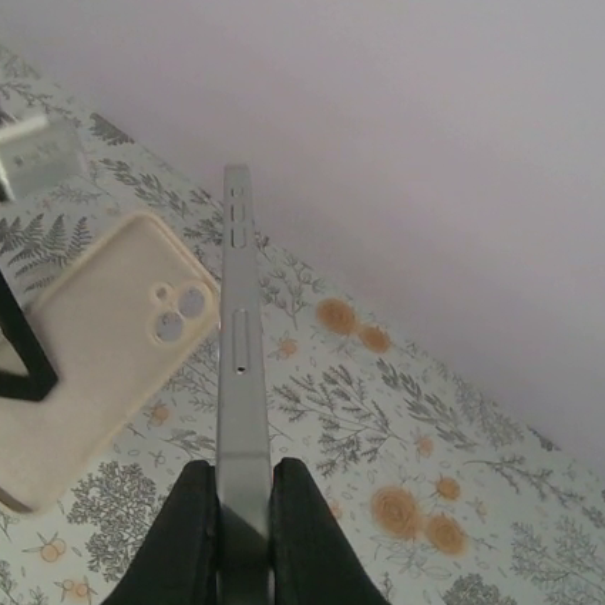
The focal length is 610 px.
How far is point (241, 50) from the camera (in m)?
0.518
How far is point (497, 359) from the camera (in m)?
0.532
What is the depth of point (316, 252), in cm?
58.9
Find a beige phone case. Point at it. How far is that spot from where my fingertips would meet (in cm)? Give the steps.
Where the fingertips would meet: pixel (252, 499), depth ≈ 9.5 cm
Beige phone case: pixel (22, 446), depth ≈ 28.6 cm
Ahead = object depth − fingertip depth = 28.6 − 9.5 = 19.1 cm
Right of the fingertips ≈ -10.4 cm
Down from the fingertips ≈ 4.3 cm
Distance = √(ahead² + right² + down²) = √(19.1² + (-10.4)² + 4.3²) = 22.2 cm
